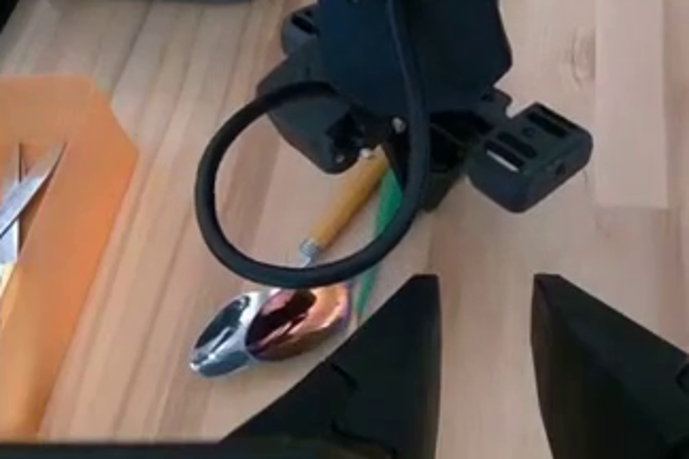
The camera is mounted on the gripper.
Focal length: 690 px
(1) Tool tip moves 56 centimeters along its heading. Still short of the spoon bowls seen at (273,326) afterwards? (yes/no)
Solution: No
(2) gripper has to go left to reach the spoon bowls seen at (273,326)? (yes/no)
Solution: Yes
